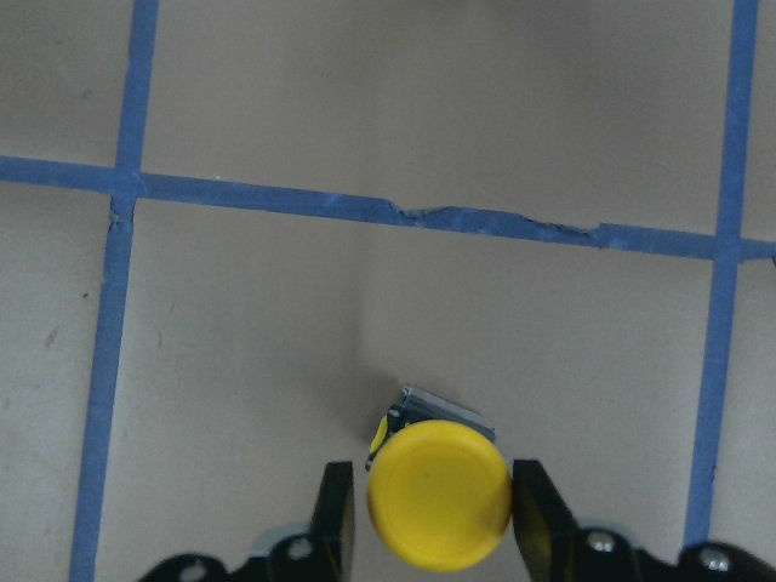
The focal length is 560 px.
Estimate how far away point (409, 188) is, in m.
0.221
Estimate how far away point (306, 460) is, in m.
0.221
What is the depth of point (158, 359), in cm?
22.1
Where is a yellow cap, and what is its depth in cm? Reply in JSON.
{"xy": [440, 484], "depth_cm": 14.4}
